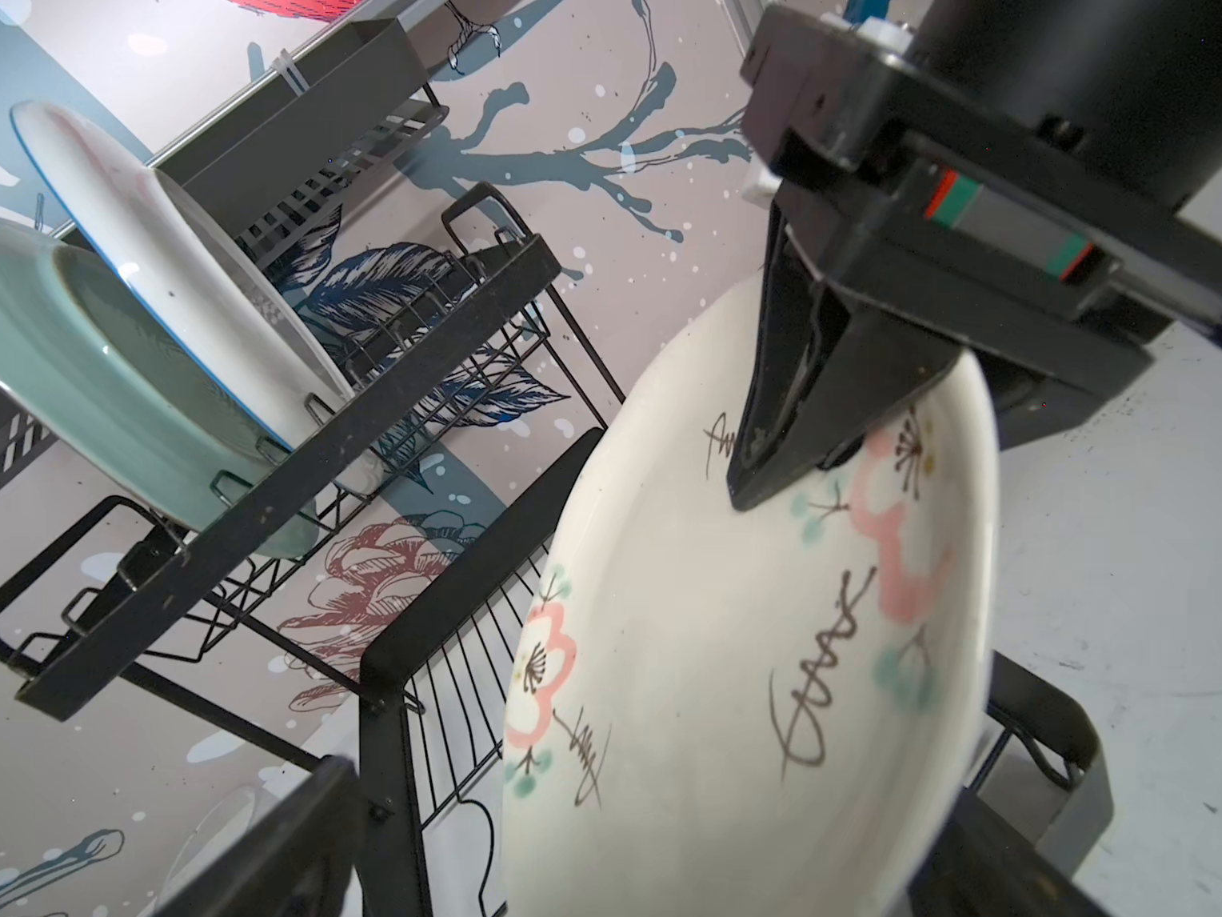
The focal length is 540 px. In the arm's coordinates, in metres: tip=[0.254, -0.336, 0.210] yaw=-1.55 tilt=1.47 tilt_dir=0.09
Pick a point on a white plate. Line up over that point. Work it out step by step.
White plate: pixel (173, 242)
Spot straight below the gripper: below the picture
Offset right in the picture ~ -0.115 m
Offset up in the picture ~ 0.164 m
Picture right, in the arm's axes = (cos(yaw), sin(yaw)) = (cos(-1.55), sin(-1.55)) = (0.021, -1.000)
Picture up, in the arm's axes = (-sin(yaw), cos(yaw)) = (1.000, 0.021)
Move = offset right * picture right + offset up * picture up = -0.115 * (0.021, -1.000) + 0.164 * (1.000, 0.021) = (0.162, 0.118) m
Goal = tip + move = (0.254, -0.336) + (0.162, 0.118) = (0.416, -0.218) m
Length of the move = sqrt(0.162**2 + 0.118**2) = 0.200 m
Lined up already (within 0.02 m)? 0.200 >= 0.02, so no
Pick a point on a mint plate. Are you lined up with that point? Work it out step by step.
Mint plate: pixel (65, 333)
Spot straight below the gripper: below the picture
Offset right in the picture ~ -0.161 m
Offset up in the picture ~ 0.144 m
Picture right, in the arm's axes = (cos(yaw), sin(yaw)) = (cos(-1.55), sin(-1.55)) = (0.021, -1.000)
Picture up, in the arm's axes = (-sin(yaw), cos(yaw)) = (1.000, 0.021)
Move = offset right * picture right + offset up * picture up = -0.161 * (0.021, -1.000) + 0.144 * (1.000, 0.021) = (0.141, 0.164) m
Goal = tip + move = (0.254, -0.336) + (0.141, 0.164) = (0.395, -0.172) m
Length of the move = sqrt(0.141**2 + 0.164**2) = 0.216 m
Lined up (within 0.02 m)? 0.216 >= 0.02, so no
